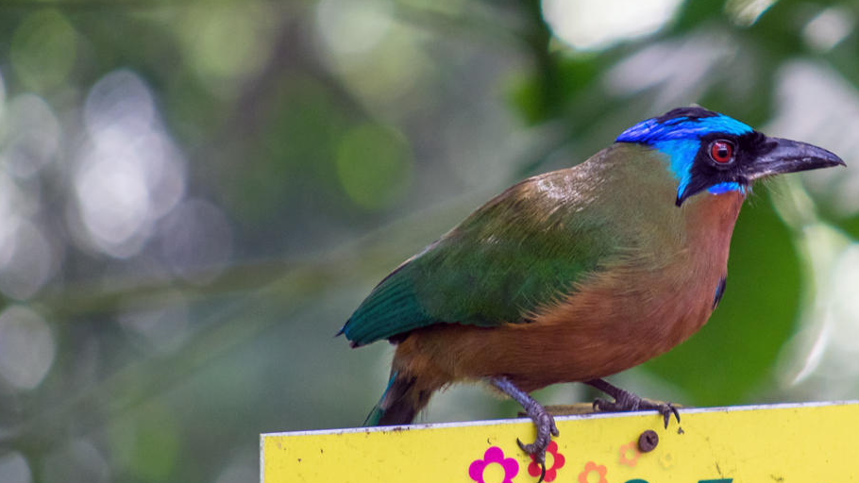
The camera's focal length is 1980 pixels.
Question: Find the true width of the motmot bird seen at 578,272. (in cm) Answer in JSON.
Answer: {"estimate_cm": 10.6}

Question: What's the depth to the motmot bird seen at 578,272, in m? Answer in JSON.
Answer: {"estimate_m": 0.732}

